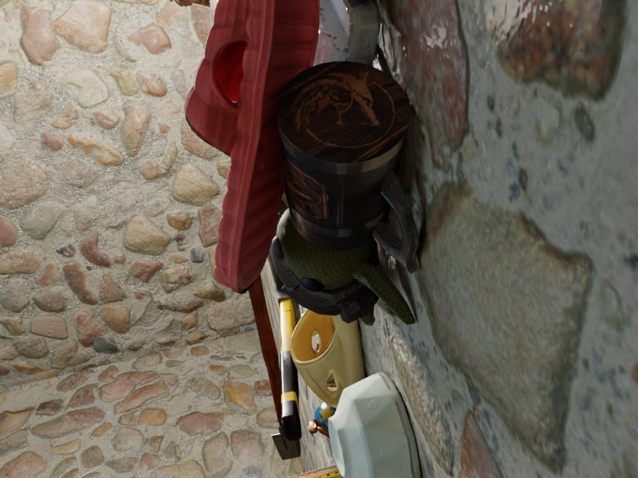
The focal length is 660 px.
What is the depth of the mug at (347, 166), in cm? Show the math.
Endpoints: (340, 61), (351, 249)
Real size ~ 12.3 cm
Size in pixels = sqrt((351 - 340)**2 + (249 - 61)**2) = 188 px
Depth = focal length * real size / size in pixels = 660 * 12.3 / 188 = 43.2 cm
